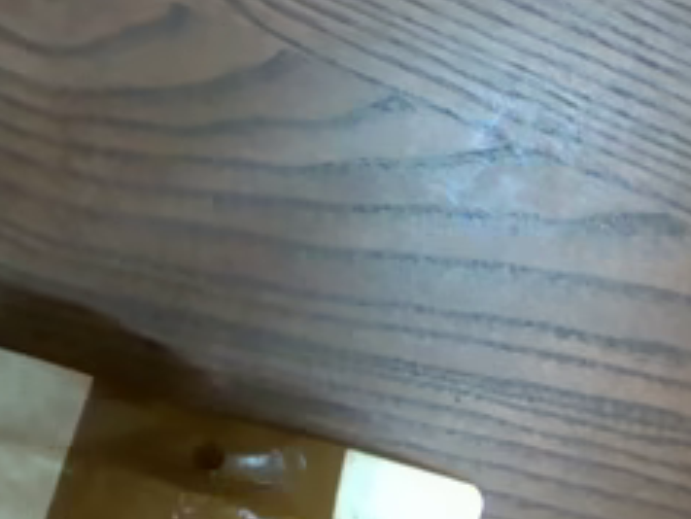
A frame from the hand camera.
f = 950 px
I'd like the distance from the camera to the point at (77, 397).
Approx. 9.2 inches

Could you estimate how far the point at (307, 360) is from the camera?
Approx. 10.2 inches

Please report the distance between the lens and the point at (593, 208).
Approx. 10.3 inches

